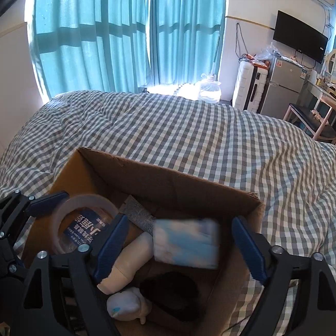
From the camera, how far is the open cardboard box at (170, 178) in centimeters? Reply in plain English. It's roughly 15cm from the lens.
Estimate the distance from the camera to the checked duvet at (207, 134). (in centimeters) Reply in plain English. The depth is 33cm.
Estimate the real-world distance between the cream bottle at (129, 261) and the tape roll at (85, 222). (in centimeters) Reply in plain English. Best guess: 7cm.
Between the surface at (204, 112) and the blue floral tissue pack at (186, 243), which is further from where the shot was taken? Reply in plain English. The surface at (204, 112), by depth.
